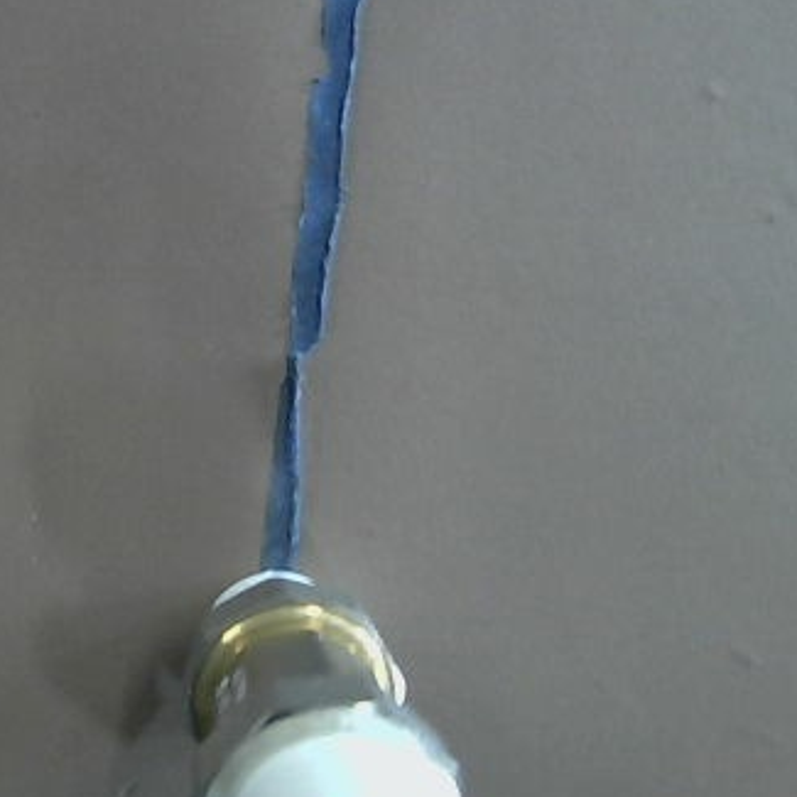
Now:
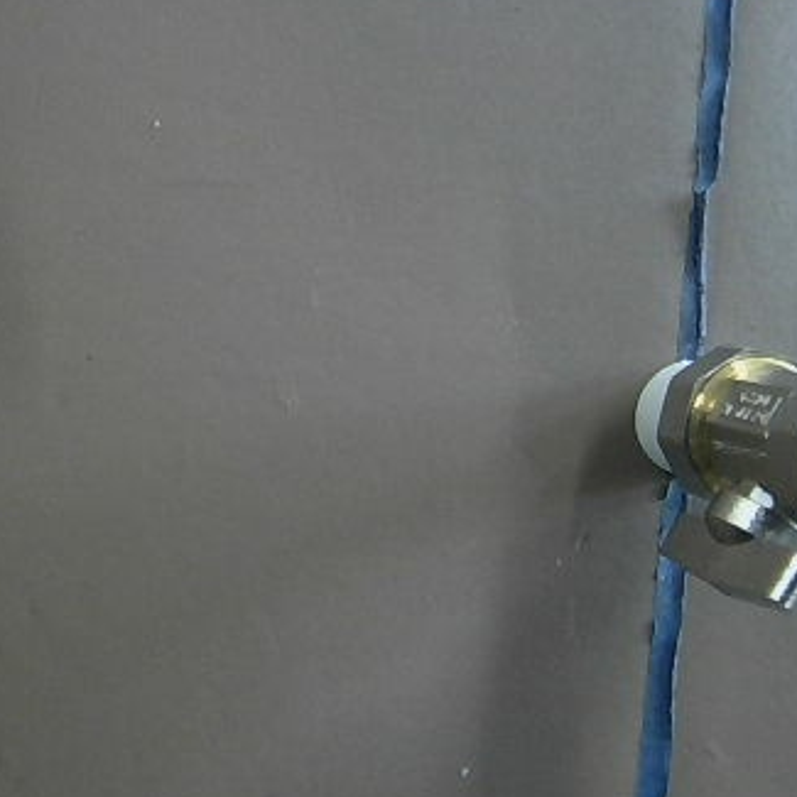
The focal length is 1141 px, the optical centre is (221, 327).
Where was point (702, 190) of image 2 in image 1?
[295, 355]
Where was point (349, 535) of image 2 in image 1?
out of view
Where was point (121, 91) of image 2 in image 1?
out of view
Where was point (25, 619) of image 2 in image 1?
out of view
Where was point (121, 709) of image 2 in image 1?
out of view
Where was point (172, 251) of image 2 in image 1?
out of view
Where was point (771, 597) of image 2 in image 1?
out of view
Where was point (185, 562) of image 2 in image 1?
out of view
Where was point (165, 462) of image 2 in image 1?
out of view
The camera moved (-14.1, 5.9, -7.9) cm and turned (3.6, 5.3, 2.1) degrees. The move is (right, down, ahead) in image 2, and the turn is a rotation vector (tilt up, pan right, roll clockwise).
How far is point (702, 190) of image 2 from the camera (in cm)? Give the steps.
In image 1: (295, 355)
Lens distortion: small
Without the rotation = (295, 355) rotated by (-3.6, -5.3, -2.1) degrees = (192, 426)
Parallax in x = 192 − 702 = -510 px
Pixels from centre = 192 − 221 = -29 px
Depth = (focal length × move right − pixels from centre × move ahead) / parallax = (1141 × (-14.1) − (-29) × (-7.9)) / (-510) = (-16088.1 − 229.1) / (-510) = -16317.2 / (-510) = 32.0 cm
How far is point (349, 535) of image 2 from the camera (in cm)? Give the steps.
In image 1: out of view, so can't triangulate
Depth ≈ 30.9 cm
